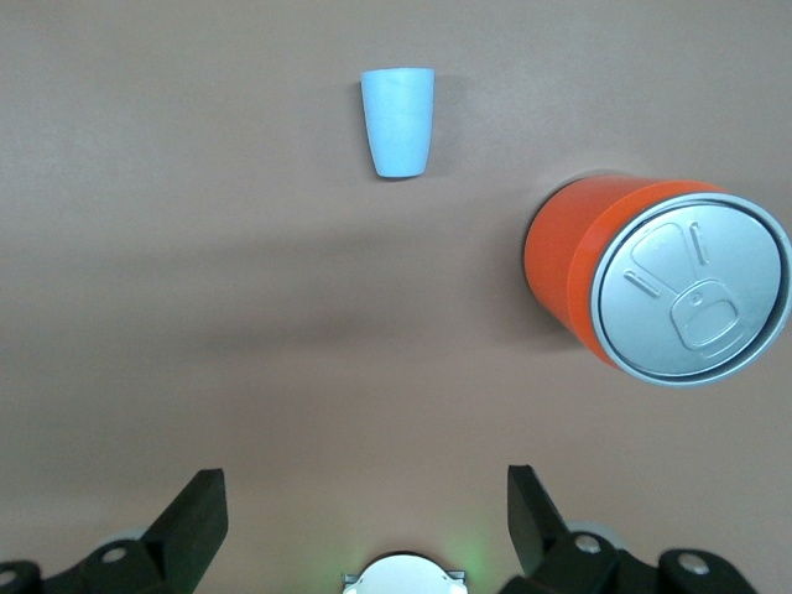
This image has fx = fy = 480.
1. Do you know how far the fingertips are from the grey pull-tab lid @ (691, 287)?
34.0 centimeters
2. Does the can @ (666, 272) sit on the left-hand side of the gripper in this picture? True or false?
false
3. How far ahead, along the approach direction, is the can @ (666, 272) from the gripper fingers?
22.6 centimeters
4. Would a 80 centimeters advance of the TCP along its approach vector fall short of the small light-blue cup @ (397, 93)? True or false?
false
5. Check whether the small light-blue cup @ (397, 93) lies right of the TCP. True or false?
true
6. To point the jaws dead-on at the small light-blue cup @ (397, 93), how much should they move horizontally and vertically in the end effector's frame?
1.3 centimeters to the right, 22.4 centimeters up
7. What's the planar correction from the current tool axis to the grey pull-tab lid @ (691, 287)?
25.0 centimeters to the right, 4.3 centimeters up
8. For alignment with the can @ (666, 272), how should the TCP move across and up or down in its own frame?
22.9 centimeters to the right, 5.5 centimeters up
